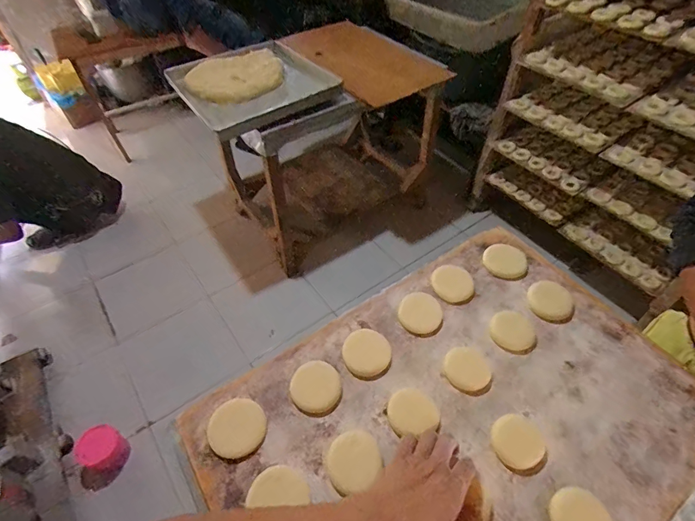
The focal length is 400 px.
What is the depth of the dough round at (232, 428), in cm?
51.5
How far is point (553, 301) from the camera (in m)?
0.623
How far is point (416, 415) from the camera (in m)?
0.528
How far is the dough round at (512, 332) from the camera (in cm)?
60.2
